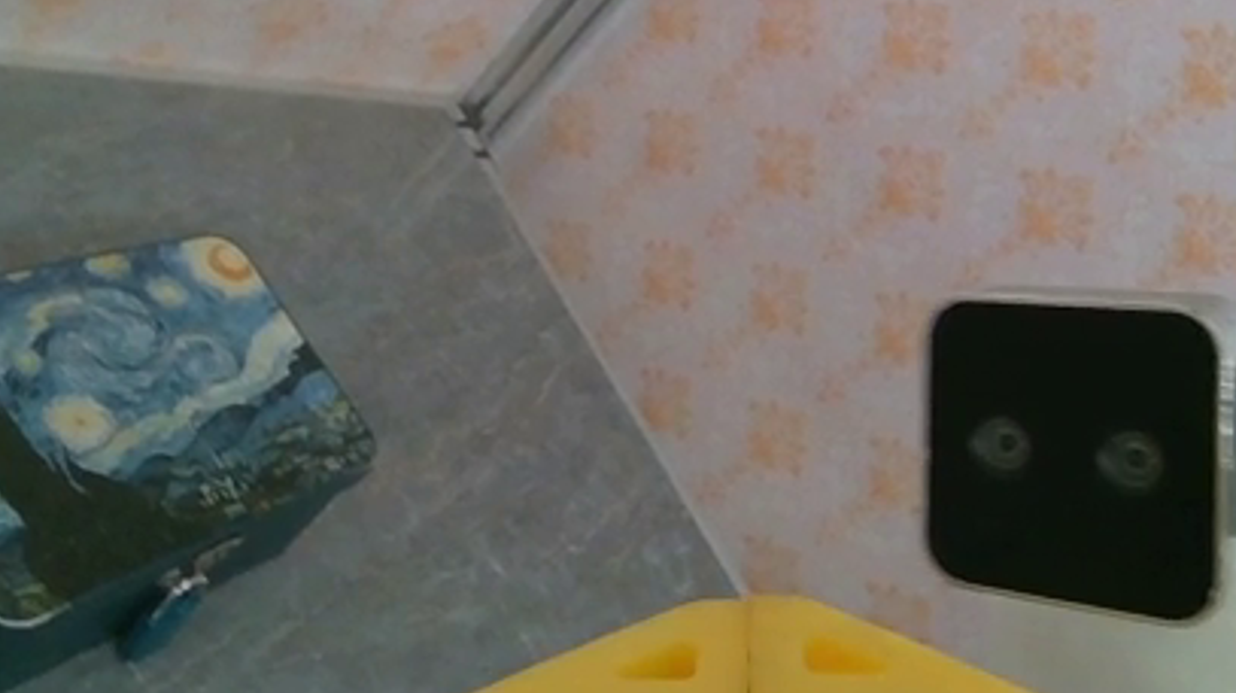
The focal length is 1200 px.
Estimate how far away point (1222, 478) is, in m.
0.16
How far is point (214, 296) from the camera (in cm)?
50.4
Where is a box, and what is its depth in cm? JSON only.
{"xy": [65, 427], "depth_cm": 41.9}
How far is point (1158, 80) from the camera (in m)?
0.68
